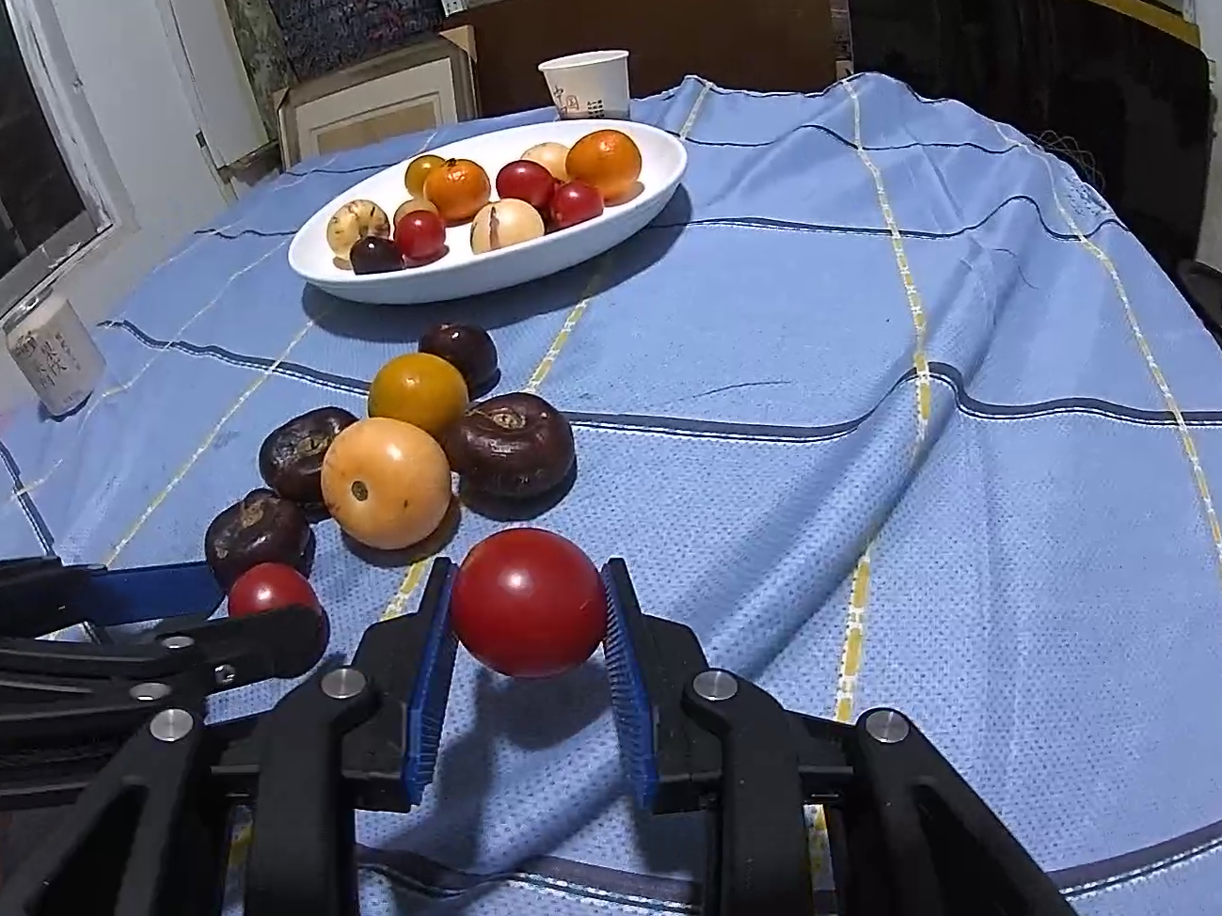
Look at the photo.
For a time-of-flight sensor at the lens, would the paper cup at (587, 83) or the red tomato at (525, 601) return its echo later? Answer the paper cup at (587, 83) or the red tomato at (525, 601). -> the paper cup
Moving at the same steady speed straight from the camera, which could the gripper reach last, the red tomato at (525, 601) or the big orange fruit at (603, 159)? -> the big orange fruit
